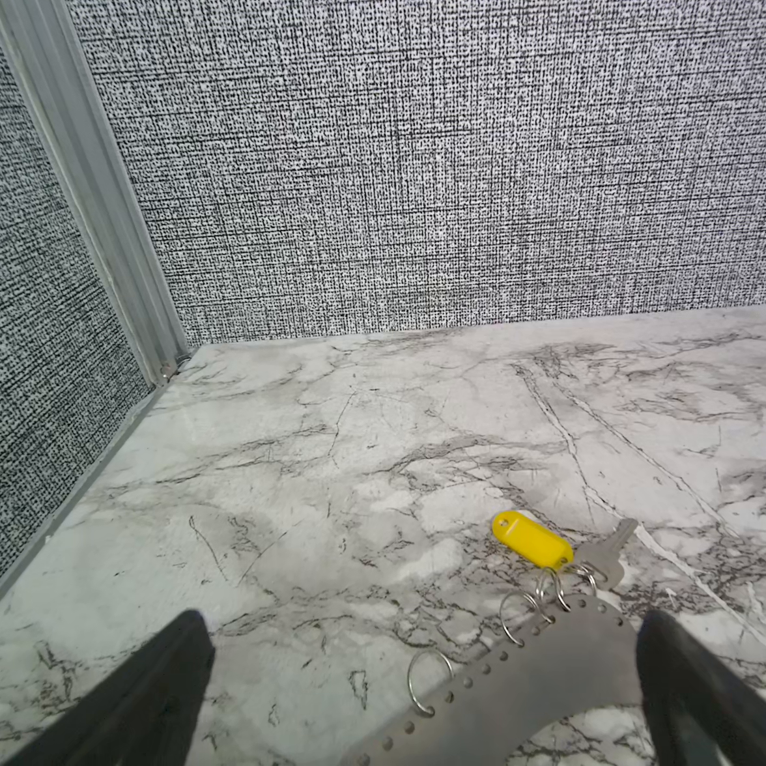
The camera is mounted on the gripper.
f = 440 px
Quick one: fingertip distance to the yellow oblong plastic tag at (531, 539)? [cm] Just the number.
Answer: 17.4
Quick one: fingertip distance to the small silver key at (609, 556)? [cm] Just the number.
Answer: 18.9
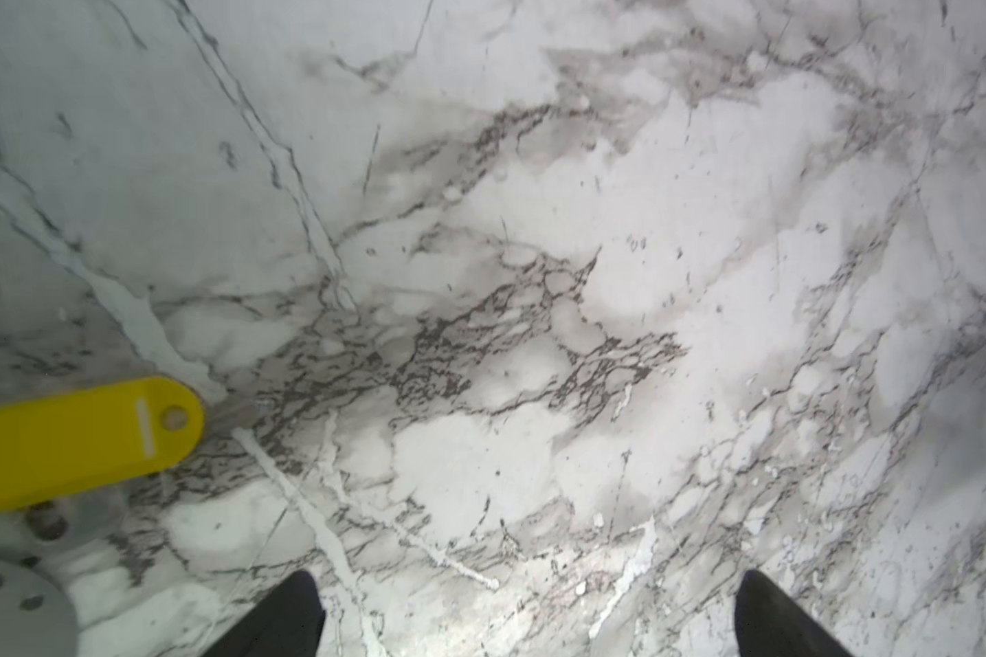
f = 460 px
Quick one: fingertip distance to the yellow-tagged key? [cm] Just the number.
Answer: 10.8
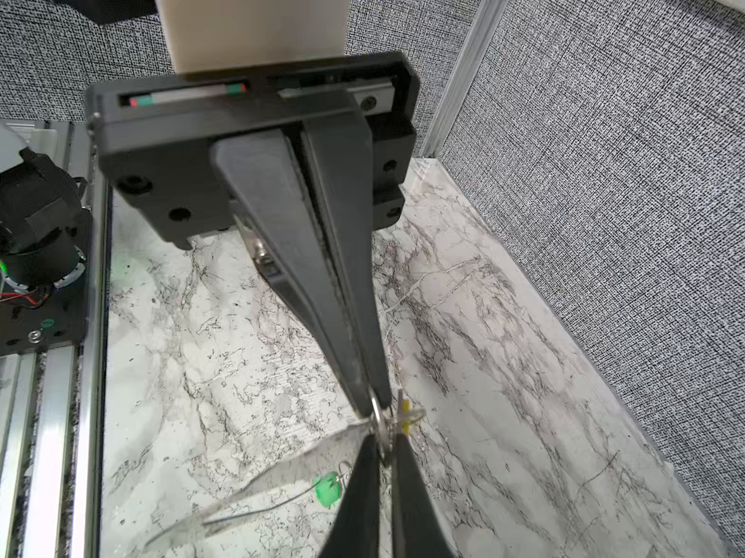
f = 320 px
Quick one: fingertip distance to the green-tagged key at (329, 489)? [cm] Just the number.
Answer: 30.8
